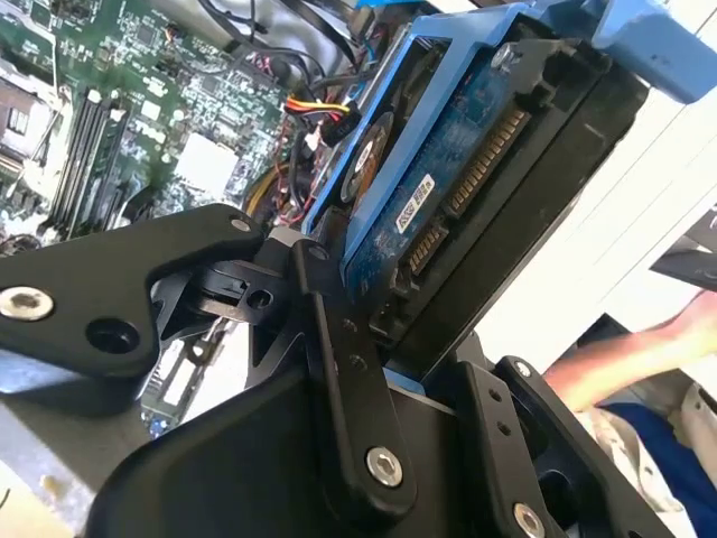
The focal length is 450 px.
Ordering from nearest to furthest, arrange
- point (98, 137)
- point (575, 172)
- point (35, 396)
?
point (35, 396), point (575, 172), point (98, 137)

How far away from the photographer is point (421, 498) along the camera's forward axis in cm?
7.2

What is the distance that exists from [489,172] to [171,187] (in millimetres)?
392

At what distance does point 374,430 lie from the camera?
0.233ft

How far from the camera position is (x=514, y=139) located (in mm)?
91

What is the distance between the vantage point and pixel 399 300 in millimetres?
110

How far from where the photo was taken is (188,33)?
0.366 meters

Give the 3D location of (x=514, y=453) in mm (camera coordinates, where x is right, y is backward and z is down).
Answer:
(30, -85, 36)

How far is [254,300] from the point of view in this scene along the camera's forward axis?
0.365 ft

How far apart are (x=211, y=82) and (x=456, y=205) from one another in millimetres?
351

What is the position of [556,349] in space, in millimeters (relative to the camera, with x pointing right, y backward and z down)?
(255, -565, 105)

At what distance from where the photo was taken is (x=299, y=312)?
9.7 centimetres

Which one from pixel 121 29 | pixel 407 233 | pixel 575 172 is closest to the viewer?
pixel 575 172

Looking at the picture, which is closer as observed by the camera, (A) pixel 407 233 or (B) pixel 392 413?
(B) pixel 392 413

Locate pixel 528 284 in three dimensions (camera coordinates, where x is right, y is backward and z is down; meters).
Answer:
(0.196, -0.506, 0.020)

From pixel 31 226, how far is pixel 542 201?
50.7cm

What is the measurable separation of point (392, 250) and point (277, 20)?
33.5cm

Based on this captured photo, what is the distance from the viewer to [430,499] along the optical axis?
7.4 cm

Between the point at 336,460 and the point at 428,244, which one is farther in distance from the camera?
the point at 428,244

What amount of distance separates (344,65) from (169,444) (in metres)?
0.384

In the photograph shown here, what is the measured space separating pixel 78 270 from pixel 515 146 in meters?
0.085

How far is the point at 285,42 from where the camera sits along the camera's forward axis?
1.234 ft

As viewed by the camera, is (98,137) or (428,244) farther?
(98,137)
